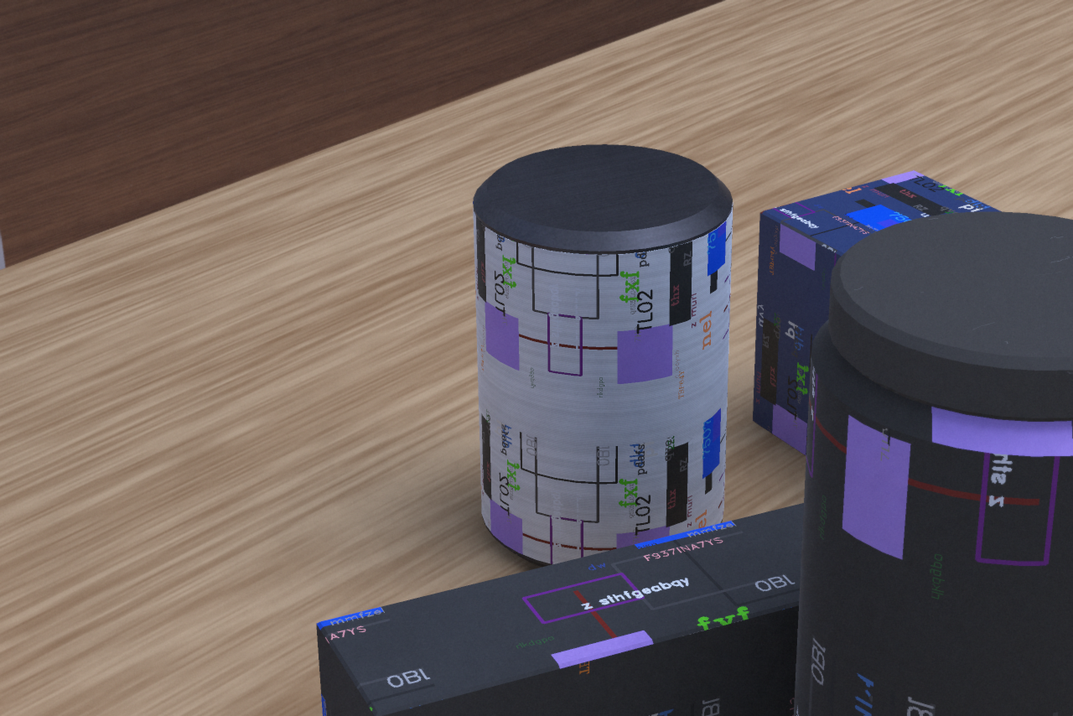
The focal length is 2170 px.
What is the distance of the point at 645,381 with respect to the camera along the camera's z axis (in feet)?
1.988

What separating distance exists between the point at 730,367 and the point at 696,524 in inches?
5.12

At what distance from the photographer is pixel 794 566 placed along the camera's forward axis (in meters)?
0.568

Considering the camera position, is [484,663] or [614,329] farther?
[614,329]

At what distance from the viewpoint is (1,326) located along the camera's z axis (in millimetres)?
796

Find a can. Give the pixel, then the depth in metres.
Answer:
(601, 349), 0.600 metres

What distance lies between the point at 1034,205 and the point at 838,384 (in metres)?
0.439

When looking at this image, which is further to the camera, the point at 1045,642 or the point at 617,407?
the point at 617,407

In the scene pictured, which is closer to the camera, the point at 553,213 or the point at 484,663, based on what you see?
the point at 484,663

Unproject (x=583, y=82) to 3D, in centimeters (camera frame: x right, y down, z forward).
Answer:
(2.2, -13.0, 102.7)

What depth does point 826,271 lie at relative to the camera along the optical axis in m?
0.665

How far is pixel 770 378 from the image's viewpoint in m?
0.706

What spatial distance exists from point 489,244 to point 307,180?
0.328 m

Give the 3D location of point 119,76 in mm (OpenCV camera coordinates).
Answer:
(-552, -372, 2878)

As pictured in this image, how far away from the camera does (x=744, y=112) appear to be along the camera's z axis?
987 mm

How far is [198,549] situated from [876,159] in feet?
1.310

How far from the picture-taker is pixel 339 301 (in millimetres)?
811

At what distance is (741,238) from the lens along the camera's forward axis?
2.818 feet
